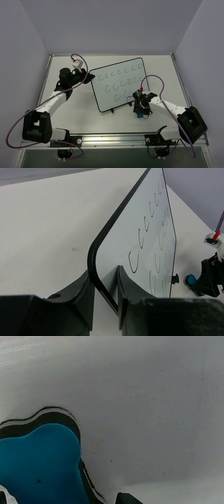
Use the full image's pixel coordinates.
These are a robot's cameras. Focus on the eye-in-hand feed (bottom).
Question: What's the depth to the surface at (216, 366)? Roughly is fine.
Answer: About 140 mm

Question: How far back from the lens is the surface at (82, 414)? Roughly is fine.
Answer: About 140 mm

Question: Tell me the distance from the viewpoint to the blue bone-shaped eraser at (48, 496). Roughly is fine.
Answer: About 130 mm

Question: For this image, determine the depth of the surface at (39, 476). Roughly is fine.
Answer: About 125 mm

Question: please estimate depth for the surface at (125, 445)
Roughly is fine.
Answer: About 150 mm

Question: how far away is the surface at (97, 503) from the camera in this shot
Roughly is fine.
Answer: About 144 mm

